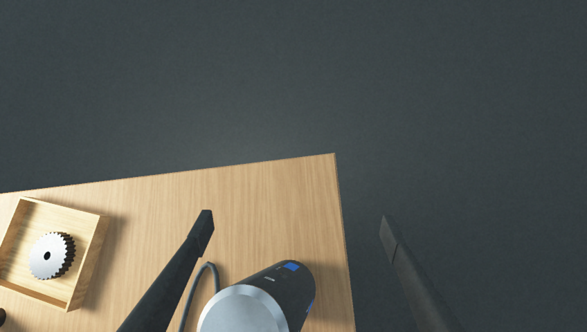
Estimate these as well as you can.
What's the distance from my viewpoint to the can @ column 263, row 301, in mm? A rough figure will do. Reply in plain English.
The camera is 137 millimeters from the can @ column 263, row 301.
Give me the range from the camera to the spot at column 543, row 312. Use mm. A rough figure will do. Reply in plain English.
Somewhere near 939 millimeters.
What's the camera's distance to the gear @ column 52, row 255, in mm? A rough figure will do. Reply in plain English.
Looks like 307 millimeters.
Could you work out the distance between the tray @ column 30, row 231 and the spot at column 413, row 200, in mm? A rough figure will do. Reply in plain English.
My estimate is 1163 millimeters.
